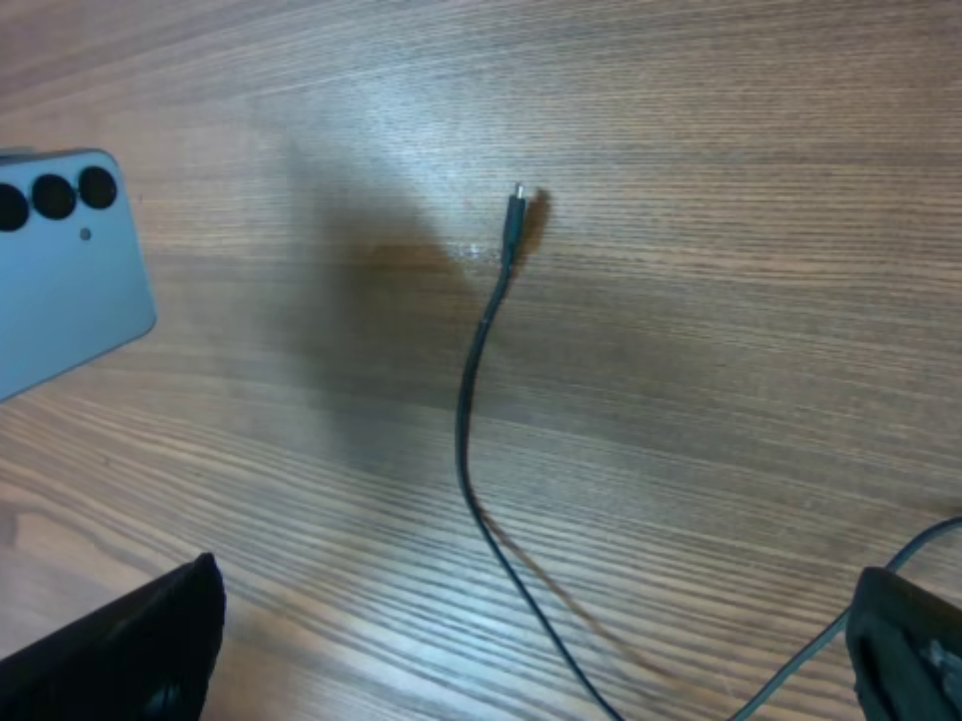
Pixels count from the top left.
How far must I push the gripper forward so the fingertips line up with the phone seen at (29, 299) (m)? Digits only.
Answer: 0.121
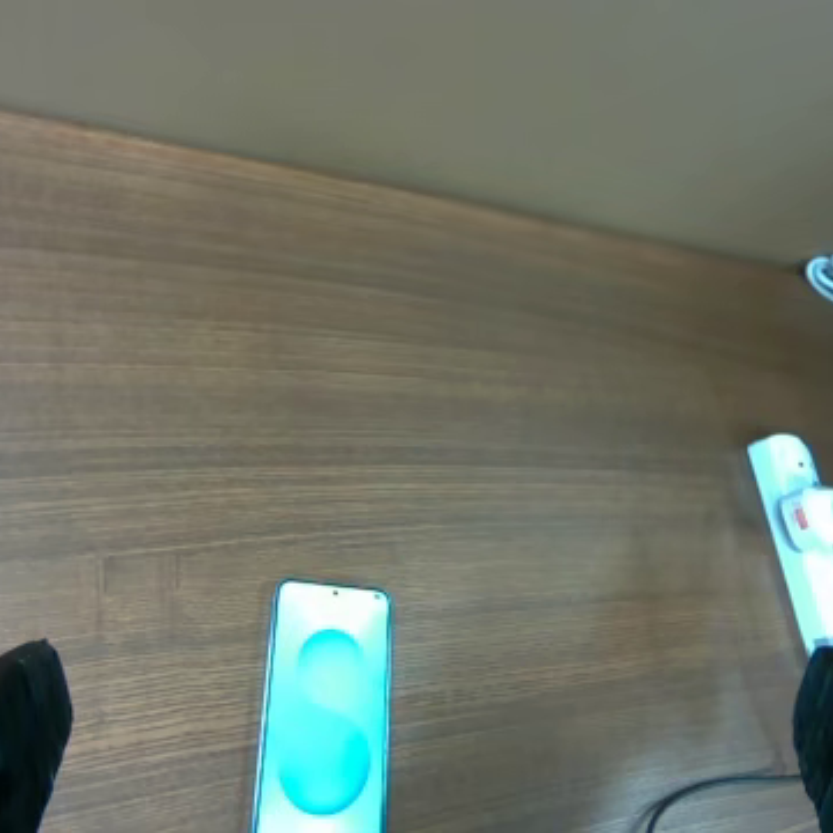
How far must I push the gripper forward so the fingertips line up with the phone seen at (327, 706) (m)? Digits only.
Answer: 0.225
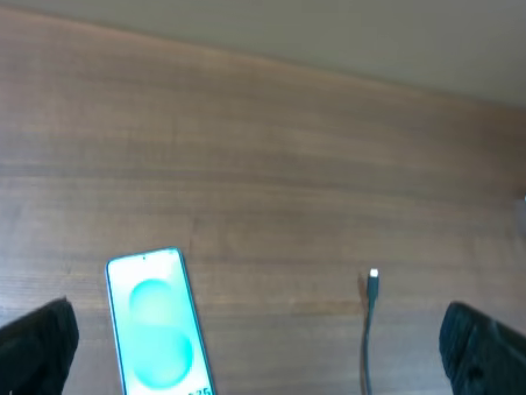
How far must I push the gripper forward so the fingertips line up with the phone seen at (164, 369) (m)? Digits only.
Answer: 0.145
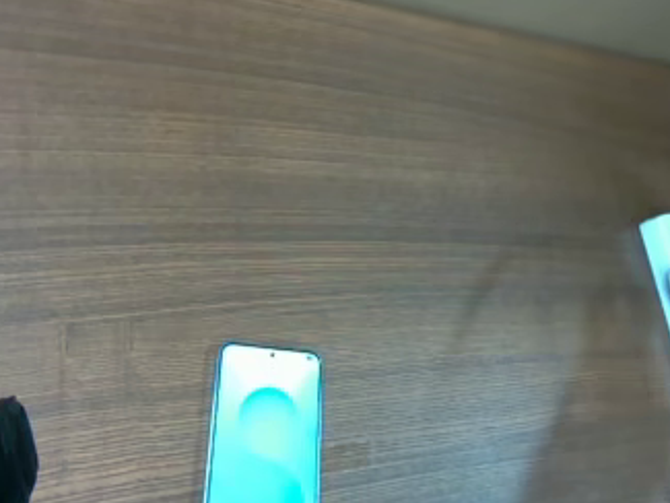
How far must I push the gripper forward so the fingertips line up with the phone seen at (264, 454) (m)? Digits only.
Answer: 0.226
